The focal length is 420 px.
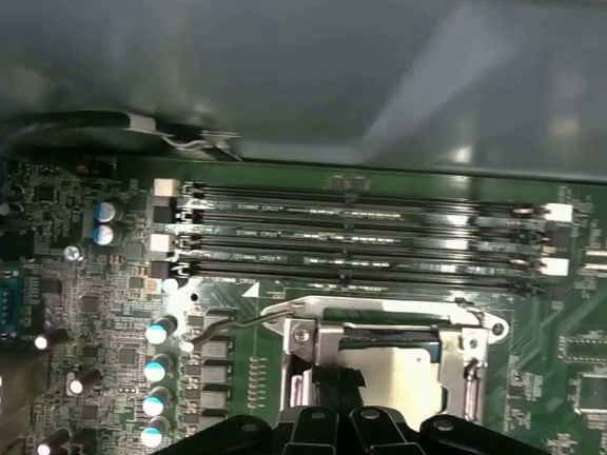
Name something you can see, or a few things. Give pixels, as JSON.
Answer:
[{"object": "thin wire lever", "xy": [251, 324]}]

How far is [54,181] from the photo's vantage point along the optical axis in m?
0.173

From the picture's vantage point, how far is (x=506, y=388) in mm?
177

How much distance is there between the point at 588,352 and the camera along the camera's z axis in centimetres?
17.7

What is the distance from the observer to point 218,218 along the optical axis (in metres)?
0.171

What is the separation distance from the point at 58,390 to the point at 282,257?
0.358 feet

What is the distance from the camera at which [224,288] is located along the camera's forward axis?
6.85 inches

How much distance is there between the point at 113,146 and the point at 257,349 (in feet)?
0.324

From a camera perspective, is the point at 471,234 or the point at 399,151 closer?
the point at 399,151

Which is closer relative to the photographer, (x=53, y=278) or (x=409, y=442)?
(x=409, y=442)

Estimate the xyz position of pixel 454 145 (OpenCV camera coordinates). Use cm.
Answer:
(4.7, -2.5, 12.8)

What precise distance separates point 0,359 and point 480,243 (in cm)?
19.2

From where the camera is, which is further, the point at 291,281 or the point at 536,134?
the point at 291,281

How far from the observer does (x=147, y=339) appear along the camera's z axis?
6.86 inches

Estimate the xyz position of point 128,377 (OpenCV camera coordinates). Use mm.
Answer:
(-73, 63, 175)

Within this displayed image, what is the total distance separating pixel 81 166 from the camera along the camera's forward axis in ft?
0.552

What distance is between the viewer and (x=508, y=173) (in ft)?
0.541

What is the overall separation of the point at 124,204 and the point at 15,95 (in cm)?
6.9
